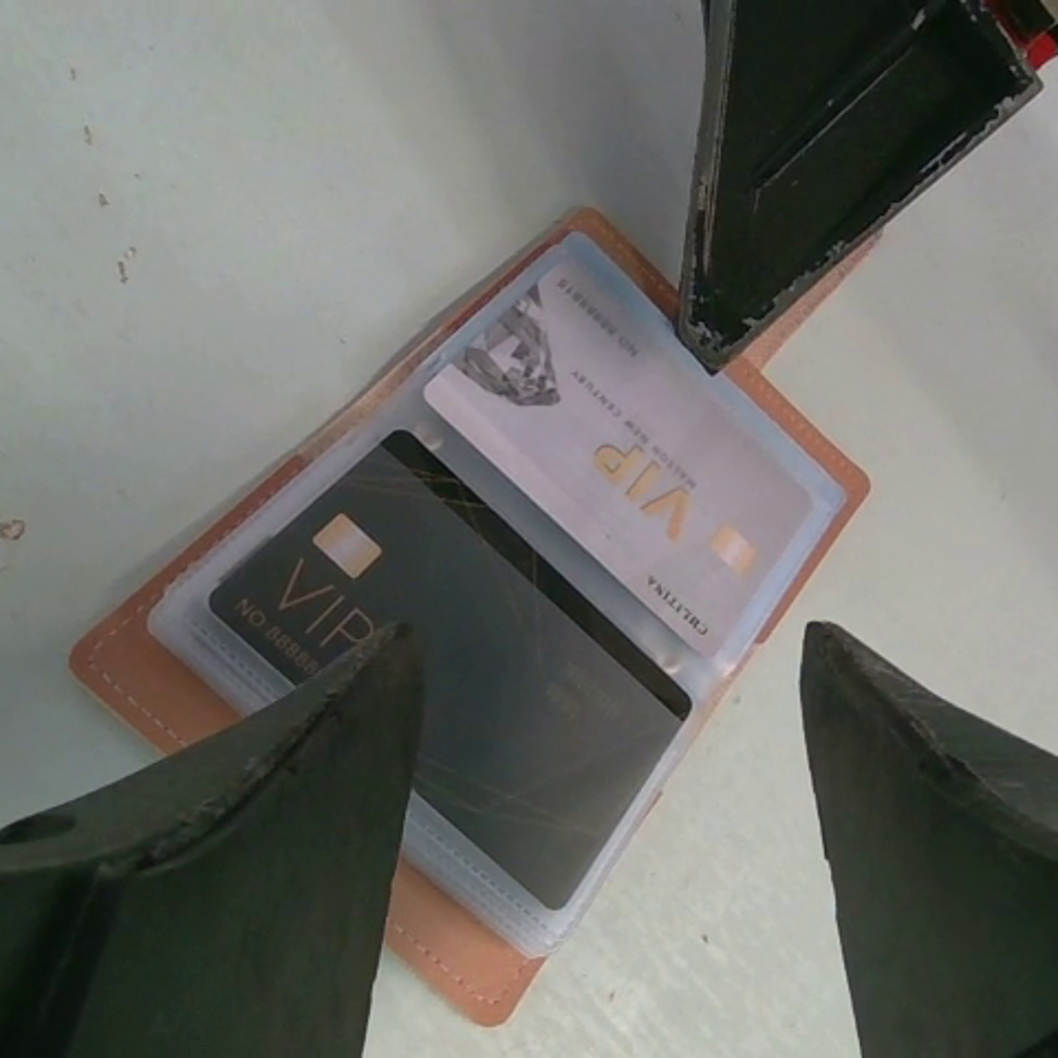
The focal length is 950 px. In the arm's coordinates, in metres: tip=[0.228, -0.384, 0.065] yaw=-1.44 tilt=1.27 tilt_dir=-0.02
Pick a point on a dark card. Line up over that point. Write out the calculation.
Dark card: pixel (554, 704)
Spot straight below the gripper: (516, 691)
Offset right in the image ≈ 0.008 m
Offset up in the image ≈ -0.001 m
Image right, in the arm's axes = (cos(yaw), sin(yaw)) = (cos(-1.44), sin(-1.44)) = (0.130, -0.991)
Image up, in the arm's axes = (-sin(yaw), cos(yaw)) = (0.991, 0.130)
Move = offset right × image right + offset up × image up = 0.008 × (0.130, -0.991) + (-0.001) × (0.991, 0.130) = (0.000, -0.008) m
Goal = tip + move = (0.228, -0.384) + (0.000, -0.008) = (0.228, -0.392) m
Length of the move = √(0.000² + (-0.008)²) = 0.008 m
Lined up before the move (within 0.02 m)? 0.008 < 0.02, so yes
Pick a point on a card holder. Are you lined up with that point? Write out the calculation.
Card holder: pixel (137, 673)
Spot straight below the gripper: (516, 691)
Offset right in the image ≈ -0.067 m
Offset up in the image ≈ 0.000 m
Image right, in the arm's axes = (cos(yaw), sin(yaw)) = (cos(-1.44), sin(-1.44)) = (0.130, -0.991)
Image up, in the arm's axes = (-sin(yaw), cos(yaw)) = (0.991, 0.130)
Move = offset right × image right + offset up × image up = -0.067 × (0.130, -0.991) + 0.000 × (0.991, 0.130) = (-0.009, 0.066) m
Goal = tip + move = (0.228, -0.384) + (-0.009, 0.066) = (0.219, -0.318) m
Length of the move = √((-0.009)² + 0.066²) = 0.067 m
Lined up (within 0.02 m)? 0.067 ≥ 0.02, so no
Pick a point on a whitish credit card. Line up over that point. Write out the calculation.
Whitish credit card: pixel (605, 428)
Spot straight below the gripper: (516, 691)
Offset right in the image ≈ 0.019 m
Offset up in the image ≈ 0.062 m
Image right, in the arm's axes = (cos(yaw), sin(yaw)) = (cos(-1.44), sin(-1.44)) = (0.130, -0.991)
Image up, in the arm's axes = (-sin(yaw), cos(yaw)) = (0.991, 0.130)
Move = offset right × image right + offset up × image up = 0.019 × (0.130, -0.991) + 0.062 × (0.991, 0.130) = (0.064, -0.011) m
Goal = tip + move = (0.228, -0.384) + (0.064, -0.011) = (0.292, -0.395) m
Length of the move = √(0.064² + (-0.011)²) = 0.065 m
Lined up before the move (within 0.02 m)? 0.065 ≥ 0.02, so no
